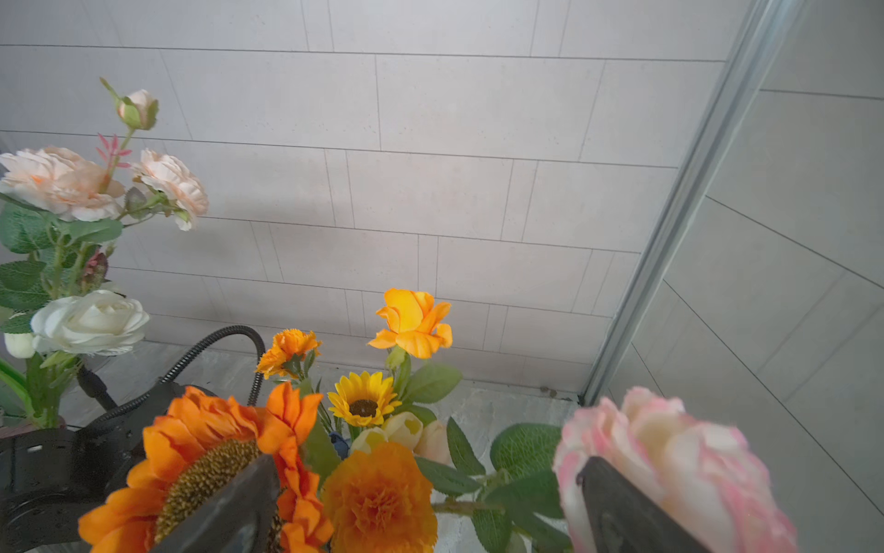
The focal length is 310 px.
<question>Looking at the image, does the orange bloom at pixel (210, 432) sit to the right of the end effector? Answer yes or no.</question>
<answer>no</answer>
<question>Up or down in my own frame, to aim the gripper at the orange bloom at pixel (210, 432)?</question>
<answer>down</answer>
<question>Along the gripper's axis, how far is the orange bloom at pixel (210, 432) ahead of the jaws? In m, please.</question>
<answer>0.041m</answer>
